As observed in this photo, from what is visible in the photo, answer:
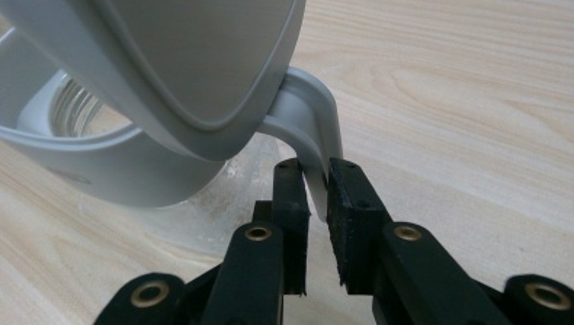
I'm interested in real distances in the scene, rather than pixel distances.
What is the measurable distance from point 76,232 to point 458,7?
0.981 feet

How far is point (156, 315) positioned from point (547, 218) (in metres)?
0.175

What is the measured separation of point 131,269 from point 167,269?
0.020 meters

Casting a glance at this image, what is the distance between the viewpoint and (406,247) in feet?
0.214

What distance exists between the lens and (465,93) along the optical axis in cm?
19.2

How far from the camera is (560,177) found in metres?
0.158

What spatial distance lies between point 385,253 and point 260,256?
0.027 metres

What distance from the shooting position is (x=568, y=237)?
144 mm

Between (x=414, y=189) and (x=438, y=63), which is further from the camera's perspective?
(x=438, y=63)

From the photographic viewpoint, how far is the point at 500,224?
0.151m

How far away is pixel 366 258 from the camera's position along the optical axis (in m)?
0.076

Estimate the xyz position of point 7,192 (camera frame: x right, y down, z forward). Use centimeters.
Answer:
(-18.1, 1.9, 20.4)

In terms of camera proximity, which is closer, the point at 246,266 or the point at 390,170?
the point at 246,266

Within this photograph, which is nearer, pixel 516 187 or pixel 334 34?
pixel 516 187

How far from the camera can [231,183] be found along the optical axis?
181mm

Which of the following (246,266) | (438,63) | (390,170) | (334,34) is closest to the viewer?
(246,266)

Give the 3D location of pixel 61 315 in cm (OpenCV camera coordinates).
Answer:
(-11.3, 7.7, 15.7)

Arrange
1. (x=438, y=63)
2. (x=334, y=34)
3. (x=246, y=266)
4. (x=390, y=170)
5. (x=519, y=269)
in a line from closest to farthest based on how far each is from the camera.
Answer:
(x=246, y=266) → (x=519, y=269) → (x=390, y=170) → (x=438, y=63) → (x=334, y=34)

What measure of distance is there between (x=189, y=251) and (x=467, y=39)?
0.737ft

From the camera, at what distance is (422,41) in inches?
8.70

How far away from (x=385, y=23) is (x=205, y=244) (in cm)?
20.1

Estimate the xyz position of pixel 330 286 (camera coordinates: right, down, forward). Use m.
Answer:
(0.020, 0.058, 0.148)

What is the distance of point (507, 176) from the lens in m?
0.162
